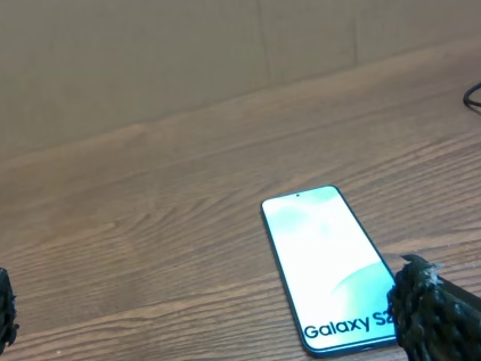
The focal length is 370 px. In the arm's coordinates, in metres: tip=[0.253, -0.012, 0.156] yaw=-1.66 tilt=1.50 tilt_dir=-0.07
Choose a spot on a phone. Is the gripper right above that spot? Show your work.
Phone: pixel (336, 275)
Spot straight below the gripper: below the picture
Offset right in the picture ≈ 0.075 m
Offset up in the picture ≈ 0.128 m
Picture right, in the arm's axes = (cos(yaw), sin(yaw)) = (cos(-1.66), sin(-1.66)) = (-0.089, -0.996)
Picture up, in the arm's axes = (-sin(yaw), cos(yaw)) = (0.996, -0.089)
Move = offset right × picture right + offset up × picture up = 0.075 × (-0.089, -0.996) + 0.128 × (0.996, -0.089) = (0.121, -0.086) m
New position = tip + move = (0.253, -0.012) + (0.121, -0.086) = (0.374, -0.098) m
Distance to move = √(0.121² + (-0.086)²) = 0.148 m
Lined up (within 0.02 m)? 0.148 ≥ 0.02, so no
